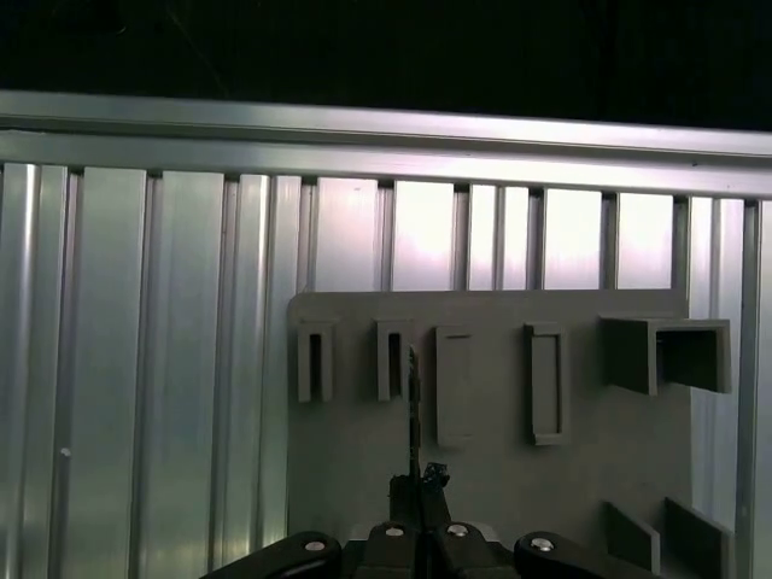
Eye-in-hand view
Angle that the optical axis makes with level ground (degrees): 87
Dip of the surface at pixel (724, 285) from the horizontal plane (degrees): 0
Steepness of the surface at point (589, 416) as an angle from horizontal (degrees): 1
